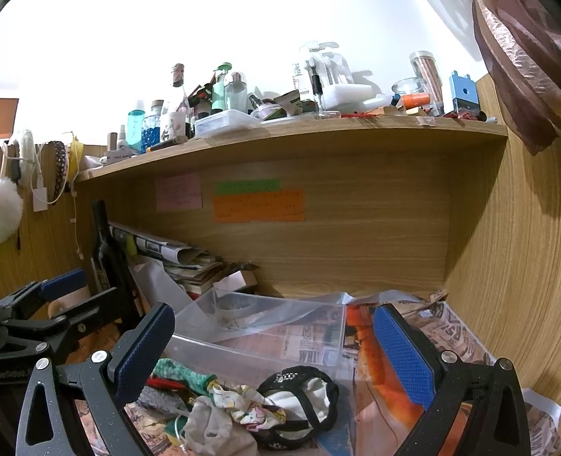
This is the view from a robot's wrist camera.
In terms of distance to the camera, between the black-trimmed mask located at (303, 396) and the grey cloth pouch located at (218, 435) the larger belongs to the black-trimmed mask.
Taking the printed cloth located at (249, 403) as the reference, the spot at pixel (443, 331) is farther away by 15.4 centimetres.
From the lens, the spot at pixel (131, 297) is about 38.4 centimetres away.
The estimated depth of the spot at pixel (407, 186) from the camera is 42.0 centimetres.
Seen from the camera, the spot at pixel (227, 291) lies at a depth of 43.5 centimetres.
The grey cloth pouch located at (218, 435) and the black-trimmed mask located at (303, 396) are 9.8 centimetres apart.
